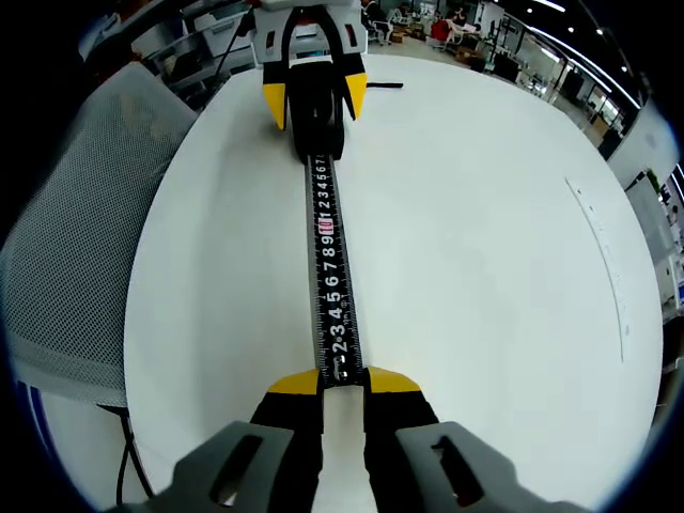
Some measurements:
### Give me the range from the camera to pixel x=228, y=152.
Around 20.6 cm.

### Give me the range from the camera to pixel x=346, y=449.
Around 10.3 cm.

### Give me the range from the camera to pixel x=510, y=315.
Around 13.3 cm.

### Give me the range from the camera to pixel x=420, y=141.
Around 20.5 cm.

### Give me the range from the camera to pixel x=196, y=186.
Around 18.7 cm.

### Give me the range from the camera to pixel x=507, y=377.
Around 11.5 cm.

